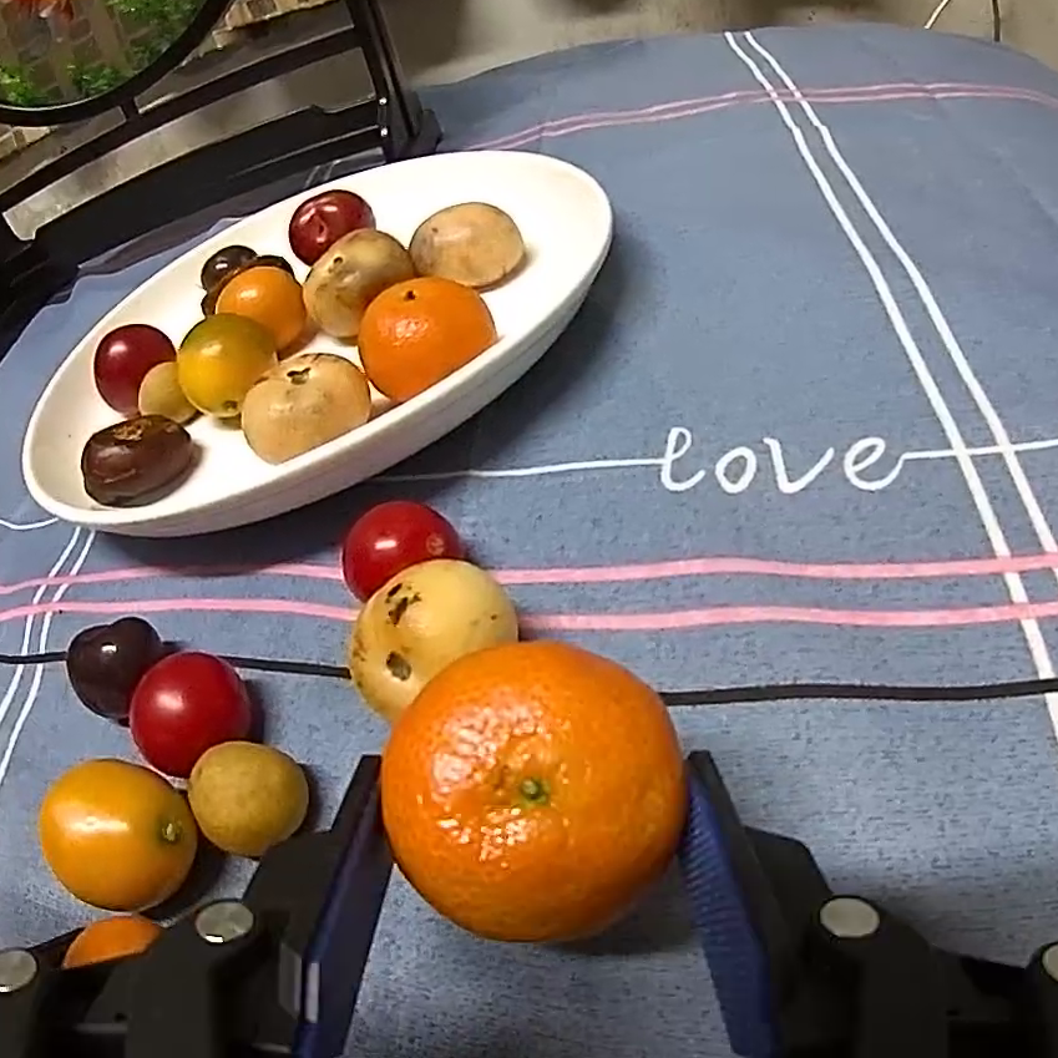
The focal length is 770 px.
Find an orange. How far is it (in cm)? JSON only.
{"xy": [533, 788], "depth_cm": 9.4}
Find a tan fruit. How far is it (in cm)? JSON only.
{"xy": [436, 613], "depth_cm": 15.3}
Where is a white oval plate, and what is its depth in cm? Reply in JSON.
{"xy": [561, 213], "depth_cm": 28.4}
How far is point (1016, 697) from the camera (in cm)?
13.8
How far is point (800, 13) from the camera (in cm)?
77.2
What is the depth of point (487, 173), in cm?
32.1
